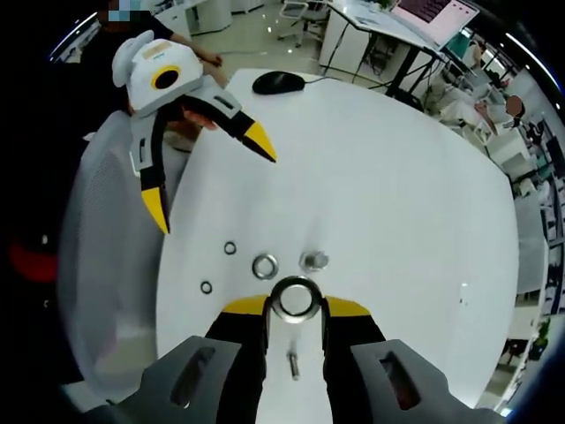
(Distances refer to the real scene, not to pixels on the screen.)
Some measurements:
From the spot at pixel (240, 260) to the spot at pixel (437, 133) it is 56.2 cm.
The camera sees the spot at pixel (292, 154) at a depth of 29.4 cm.
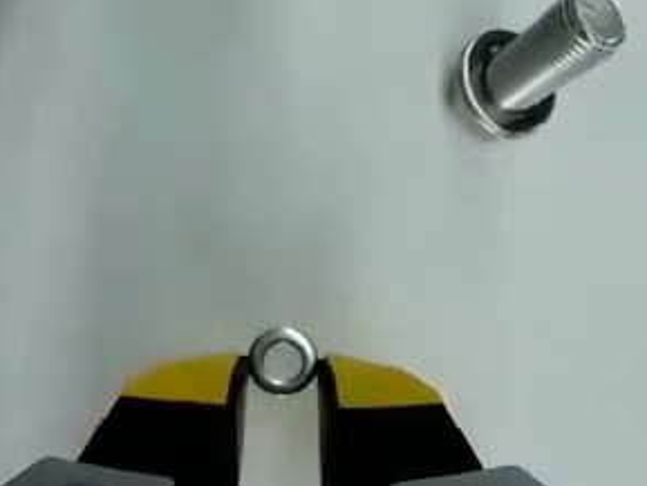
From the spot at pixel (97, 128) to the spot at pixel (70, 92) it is 1.7 cm.
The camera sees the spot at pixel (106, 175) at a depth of 14.1 cm.
